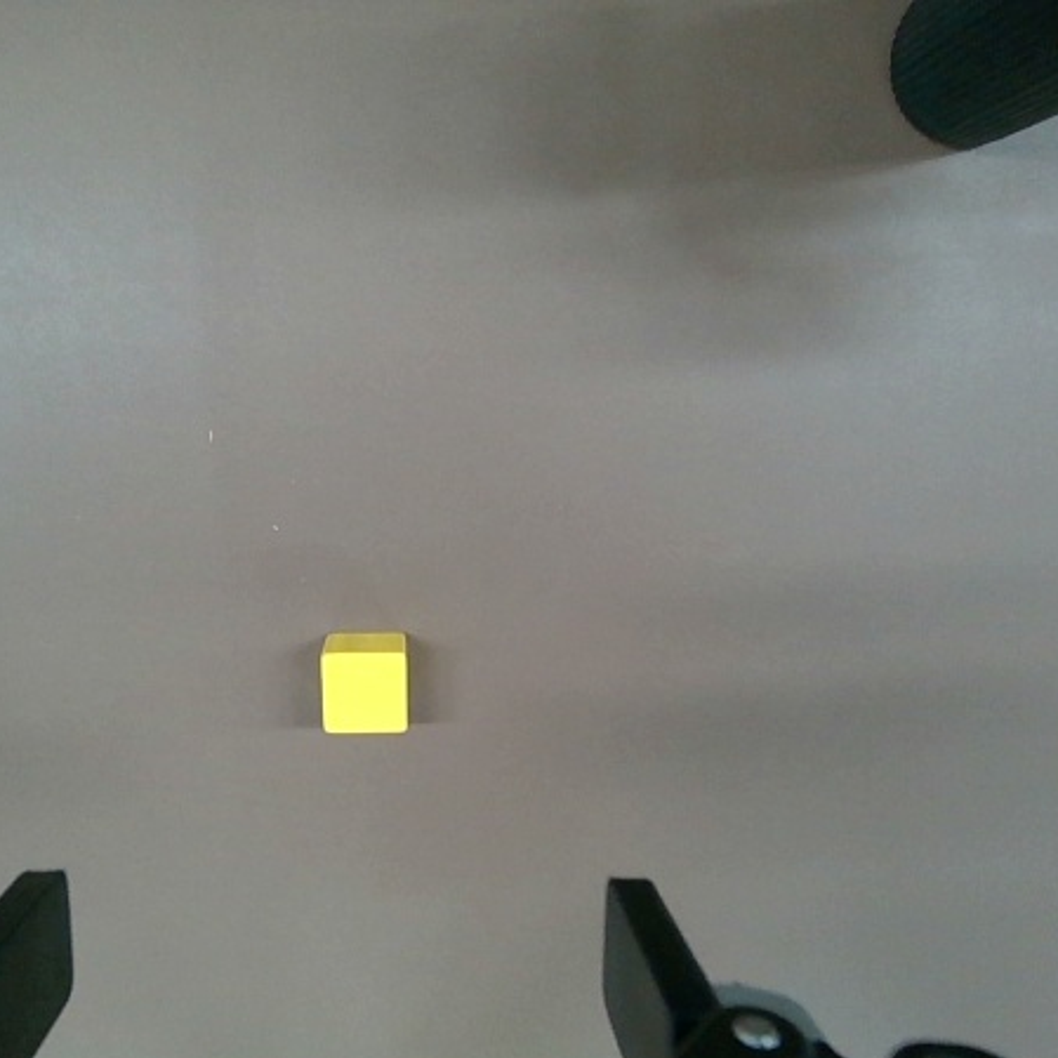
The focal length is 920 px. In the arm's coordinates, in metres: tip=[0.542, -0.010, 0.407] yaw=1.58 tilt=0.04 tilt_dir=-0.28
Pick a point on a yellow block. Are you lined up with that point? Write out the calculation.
Yellow block: at (361, 660)
Spot straight below the gripper: (390, 560)
Error right in the image ≈ -0.016 m
Error up in the image ≈ -0.051 m
Image right, in the arm's axes = (cos(yaw), sin(yaw)) = (cos(1.58), sin(1.58)) = (-0.009, 1.000)
Image up, in the arm's axes = (-sin(yaw), cos(yaw)) = (-1.000, -0.009)
Move = error right × image right + error up × image up = -0.016 × (-0.009, 1.000) + (-0.051) × (-1.000, -0.009) = (0.051, -0.016) m
Target = tip + move = (0.542, -0.010) + (0.051, -0.016) = (0.593, -0.026) m
Length of the move = √(0.051² + (-0.016)²) = 0.053 m
Lined up (within 0.02 m)? 0.053 ≥ 0.02, so no
